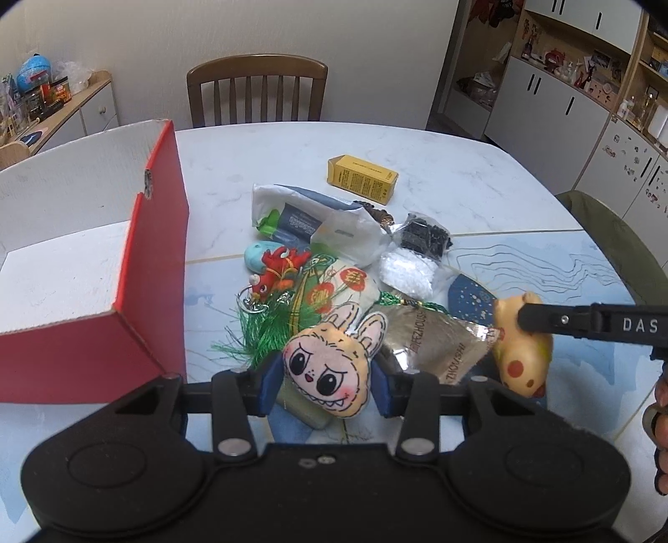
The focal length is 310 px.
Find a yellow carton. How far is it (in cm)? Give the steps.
Position in the image: (360, 178)
Edges: (327, 165), (394, 190)
Apparent size = √((394 − 327)² + (190 − 165)²) = 72 px
Real size ≈ 8.1 cm
Distance = focal length × real size / apparent size = 310 × 8.1 / 72 = 34.9 cm
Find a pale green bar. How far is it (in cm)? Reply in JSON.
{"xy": [302, 407], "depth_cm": 17.8}
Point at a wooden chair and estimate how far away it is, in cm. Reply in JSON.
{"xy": [257, 65], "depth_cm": 78.3}
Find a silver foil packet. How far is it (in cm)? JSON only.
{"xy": [434, 346], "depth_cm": 17.0}
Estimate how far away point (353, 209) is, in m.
0.224
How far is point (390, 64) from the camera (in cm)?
97.0
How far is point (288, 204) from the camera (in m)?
0.253
